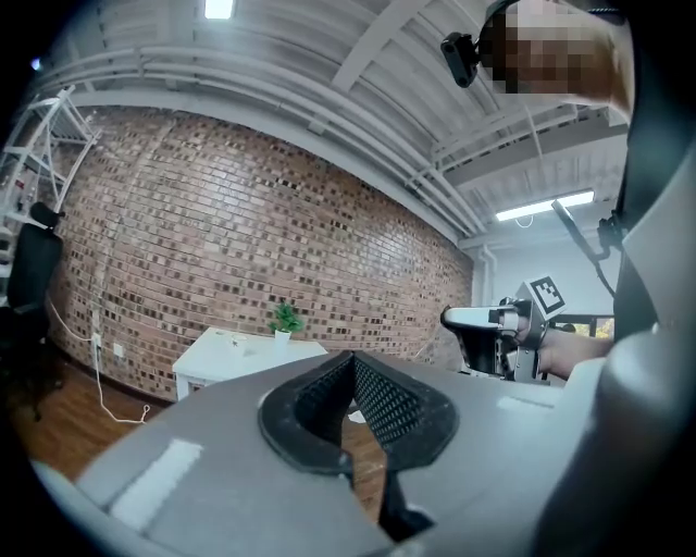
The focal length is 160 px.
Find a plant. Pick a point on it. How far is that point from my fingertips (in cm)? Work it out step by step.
Where the fingertips would meet: at (361, 350), depth ≈ 11.0 cm
Plant: at (286, 322), depth ≈ 100.8 cm
Forward = object depth − fingertip depth = 100.8 − 11.0 = 89.8 cm
Right of the fingertips ≈ -42.2 cm
Down from the fingertips ≈ 25.6 cm
Total distance = √(forward² + right² + down²) = √(89.8² + (-42.2)² + 25.6²) = 102.5 cm
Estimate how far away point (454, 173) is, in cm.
170.0
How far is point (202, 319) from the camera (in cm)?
85.3
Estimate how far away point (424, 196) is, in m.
1.75
